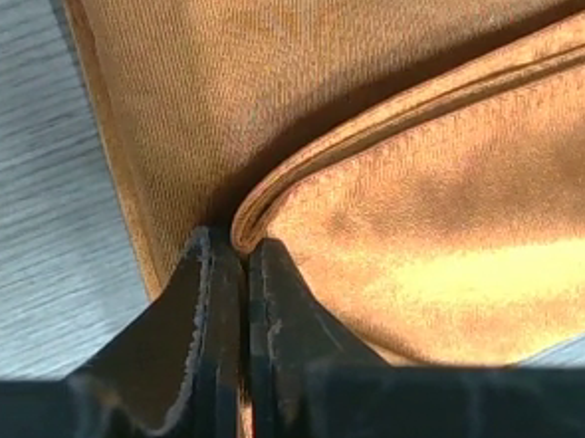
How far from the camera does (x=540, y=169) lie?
0.189m

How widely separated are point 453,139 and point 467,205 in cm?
2.0

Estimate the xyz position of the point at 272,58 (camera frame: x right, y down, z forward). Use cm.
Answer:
(-0.4, -3.0, 14.4)

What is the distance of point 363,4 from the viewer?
0.146 metres

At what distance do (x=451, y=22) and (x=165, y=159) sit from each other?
64 millimetres

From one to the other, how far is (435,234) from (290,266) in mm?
69

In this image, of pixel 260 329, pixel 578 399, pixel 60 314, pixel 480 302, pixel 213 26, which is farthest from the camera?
pixel 480 302

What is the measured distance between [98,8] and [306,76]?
0.044 m

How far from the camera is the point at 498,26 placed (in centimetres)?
16.3

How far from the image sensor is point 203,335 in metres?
0.095

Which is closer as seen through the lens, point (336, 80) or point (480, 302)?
point (336, 80)

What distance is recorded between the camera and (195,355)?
8.9cm

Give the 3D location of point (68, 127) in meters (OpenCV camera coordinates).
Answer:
(-0.040, -0.016, 0.137)

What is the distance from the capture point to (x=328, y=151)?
160 mm

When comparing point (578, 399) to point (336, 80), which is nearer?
point (578, 399)

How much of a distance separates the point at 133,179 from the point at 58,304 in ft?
0.107

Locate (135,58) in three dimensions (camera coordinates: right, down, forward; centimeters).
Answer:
(-2.7, -2.8, 13.2)

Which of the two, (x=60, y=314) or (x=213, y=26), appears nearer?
(x=213, y=26)

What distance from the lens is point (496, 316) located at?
21.4cm

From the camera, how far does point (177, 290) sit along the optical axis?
0.113m

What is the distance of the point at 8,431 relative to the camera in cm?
3.3

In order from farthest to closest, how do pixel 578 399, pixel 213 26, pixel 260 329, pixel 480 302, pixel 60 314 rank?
pixel 480 302
pixel 60 314
pixel 213 26
pixel 260 329
pixel 578 399

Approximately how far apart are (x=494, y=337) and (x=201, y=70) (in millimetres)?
123
